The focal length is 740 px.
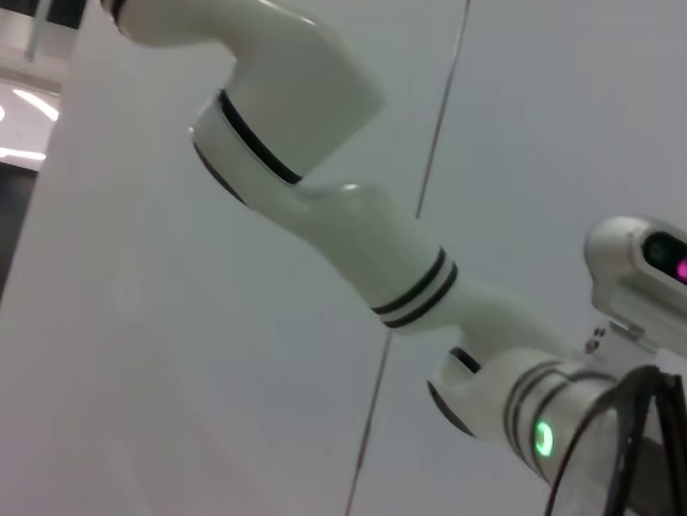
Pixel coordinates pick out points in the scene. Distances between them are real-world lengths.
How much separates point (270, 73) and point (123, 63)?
0.428m

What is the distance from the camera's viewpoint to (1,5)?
7.722 feet

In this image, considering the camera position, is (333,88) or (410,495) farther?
(410,495)

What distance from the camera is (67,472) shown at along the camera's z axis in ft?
2.441

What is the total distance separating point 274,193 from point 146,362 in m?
0.388

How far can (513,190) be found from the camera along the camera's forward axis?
2.663 feet

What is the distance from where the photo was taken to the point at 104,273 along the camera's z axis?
30.03 inches

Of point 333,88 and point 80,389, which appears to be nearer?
point 333,88

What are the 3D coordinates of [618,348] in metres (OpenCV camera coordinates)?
(0.164, 0.054, 0.446)

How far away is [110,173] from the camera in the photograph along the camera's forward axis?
77.1 cm

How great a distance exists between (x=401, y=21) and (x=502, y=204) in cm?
22.5

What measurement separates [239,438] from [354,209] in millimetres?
396

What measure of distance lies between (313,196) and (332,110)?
55mm

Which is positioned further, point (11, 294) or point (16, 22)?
point (16, 22)

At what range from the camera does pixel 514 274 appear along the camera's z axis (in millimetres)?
804

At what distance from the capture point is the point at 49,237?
2.501 feet

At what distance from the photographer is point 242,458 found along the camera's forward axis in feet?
2.490

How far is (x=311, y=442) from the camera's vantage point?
30.17 inches

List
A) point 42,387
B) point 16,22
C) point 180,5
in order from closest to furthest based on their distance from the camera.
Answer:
point 180,5
point 42,387
point 16,22

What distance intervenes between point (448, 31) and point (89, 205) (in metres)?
0.421

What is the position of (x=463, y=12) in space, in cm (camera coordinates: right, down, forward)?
(13.0, -26.6, 81.5)

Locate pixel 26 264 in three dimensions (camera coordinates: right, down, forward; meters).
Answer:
(-0.319, 0.007, 0.761)

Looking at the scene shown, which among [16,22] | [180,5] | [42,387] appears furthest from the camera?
[16,22]
